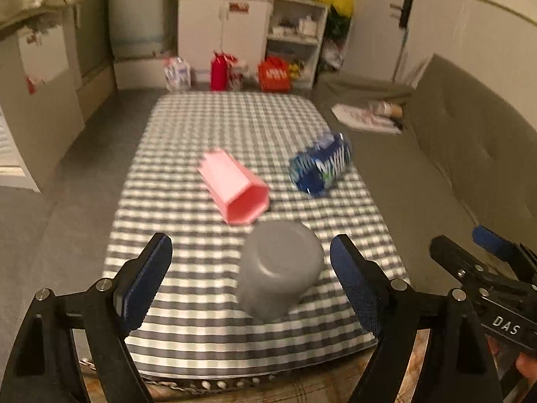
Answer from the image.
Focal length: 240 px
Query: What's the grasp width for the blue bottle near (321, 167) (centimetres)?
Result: 6.7 cm wide.
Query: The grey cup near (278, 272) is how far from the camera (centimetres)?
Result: Maybe 16.3 cm.
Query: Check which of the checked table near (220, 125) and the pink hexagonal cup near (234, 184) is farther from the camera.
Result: The checked table.
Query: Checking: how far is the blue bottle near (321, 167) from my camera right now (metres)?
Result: Roughly 0.318 m from the viewpoint.
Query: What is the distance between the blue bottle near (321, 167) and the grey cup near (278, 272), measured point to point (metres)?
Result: Looks like 0.190 m.
